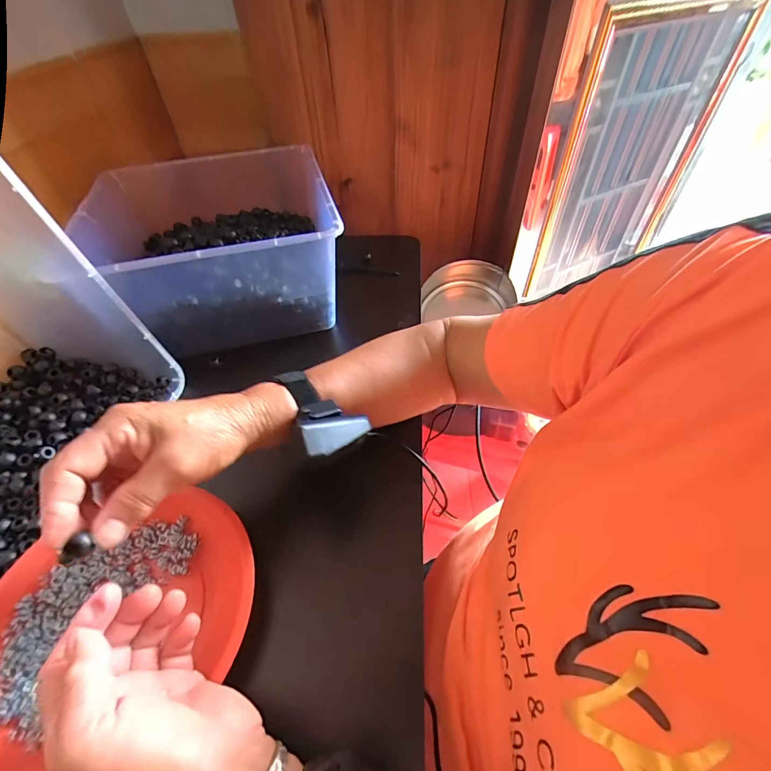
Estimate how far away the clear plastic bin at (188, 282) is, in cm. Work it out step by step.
Endpoints: (65, 231), (343, 231)
True span ~ 39.5 cm
Span in the image = 343 - 65 = 278 px
Focal length ~ 380 px
Depth = focal length * true span / span in the image = 380 * 39.5 / 278 = 54.0 cm
